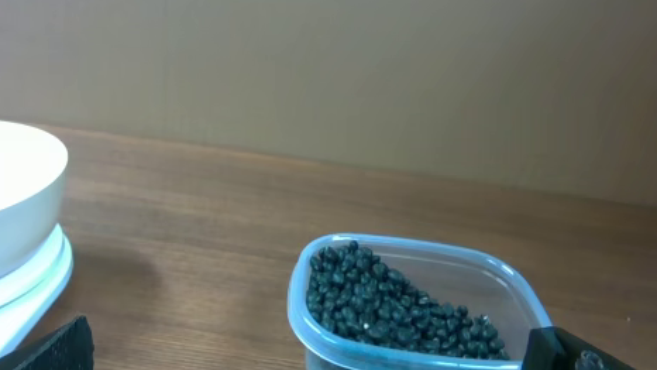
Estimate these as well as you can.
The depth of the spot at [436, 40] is 22.1 inches.
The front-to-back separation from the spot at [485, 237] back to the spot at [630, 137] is 3.8 inches.
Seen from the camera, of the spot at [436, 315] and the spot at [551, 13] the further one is the spot at [551, 13].
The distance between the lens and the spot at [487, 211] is 22.4 inches.
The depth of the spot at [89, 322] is 12.8 inches.
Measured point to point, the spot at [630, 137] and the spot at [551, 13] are 8.1 inches apart.
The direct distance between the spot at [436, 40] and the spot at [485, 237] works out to 9.6 inches.
